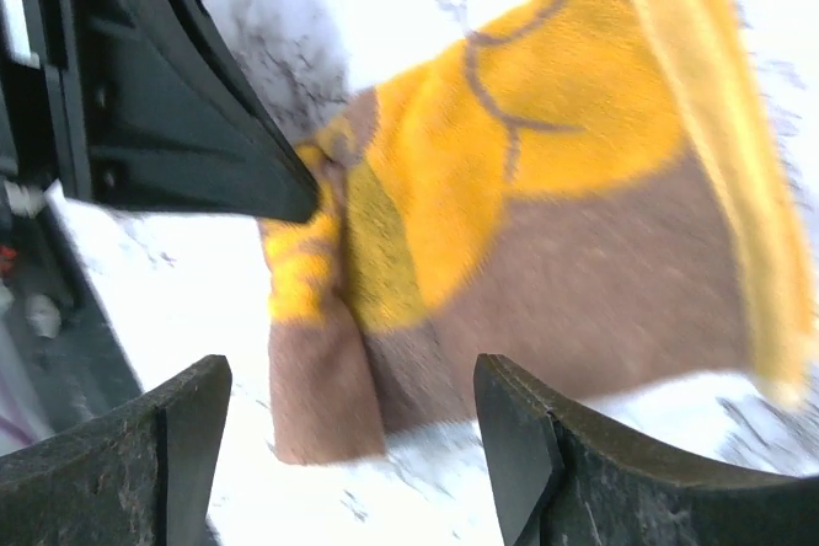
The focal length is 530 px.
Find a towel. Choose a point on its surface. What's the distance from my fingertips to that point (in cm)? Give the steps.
Where the fingertips would meet: at (353, 364), depth ≈ 14.9 cm
Towel: at (552, 226), depth ≈ 17.0 cm
Ahead = object depth - fingertip depth = 17.0 - 14.9 = 2.1 cm
Right of the fingertips ≈ 6.3 cm
Down from the fingertips ≈ -4.1 cm
Distance = √(ahead² + right² + down²) = √(2.1² + 6.3² + (-4.1)²) = 7.8 cm
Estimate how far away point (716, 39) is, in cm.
13.4
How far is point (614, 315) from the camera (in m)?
0.17
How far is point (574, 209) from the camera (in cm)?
16.5
